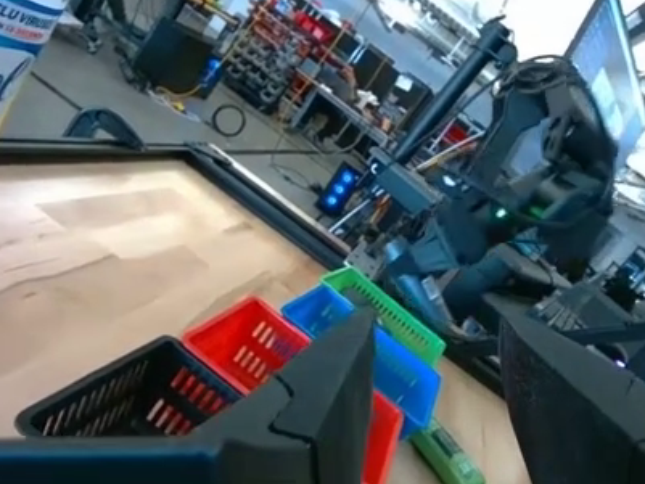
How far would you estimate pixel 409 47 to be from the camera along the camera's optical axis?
4346 millimetres

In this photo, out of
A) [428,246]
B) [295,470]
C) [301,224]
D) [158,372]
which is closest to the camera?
[295,470]

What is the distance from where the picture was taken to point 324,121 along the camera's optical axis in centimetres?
446.3

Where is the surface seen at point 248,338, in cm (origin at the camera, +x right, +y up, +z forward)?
(-5.4, -7.3, 40.3)

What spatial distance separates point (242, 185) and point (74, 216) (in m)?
0.295

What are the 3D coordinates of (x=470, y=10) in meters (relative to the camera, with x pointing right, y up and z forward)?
(1.216, 1.907, 4.144)

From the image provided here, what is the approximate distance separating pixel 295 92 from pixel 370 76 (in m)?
0.647

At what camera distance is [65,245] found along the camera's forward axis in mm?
440

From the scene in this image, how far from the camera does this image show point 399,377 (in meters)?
0.455

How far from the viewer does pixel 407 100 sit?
14.050 feet

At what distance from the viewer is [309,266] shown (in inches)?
27.09

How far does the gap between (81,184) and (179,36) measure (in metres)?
3.328

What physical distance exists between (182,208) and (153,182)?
4.8 centimetres

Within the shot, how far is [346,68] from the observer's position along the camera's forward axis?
4.345m

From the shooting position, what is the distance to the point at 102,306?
404 mm

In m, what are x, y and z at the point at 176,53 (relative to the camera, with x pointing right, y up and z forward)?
(-0.955, 1.247, 3.586)

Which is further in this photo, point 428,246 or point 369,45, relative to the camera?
point 369,45

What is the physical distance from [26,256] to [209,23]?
4.006 m

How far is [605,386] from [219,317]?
0.319m

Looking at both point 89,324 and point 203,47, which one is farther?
point 203,47

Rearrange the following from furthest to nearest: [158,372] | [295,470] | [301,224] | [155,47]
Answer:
[155,47] > [301,224] > [158,372] > [295,470]

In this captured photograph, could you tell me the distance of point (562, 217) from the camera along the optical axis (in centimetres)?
51.6

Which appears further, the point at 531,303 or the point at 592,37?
the point at 531,303
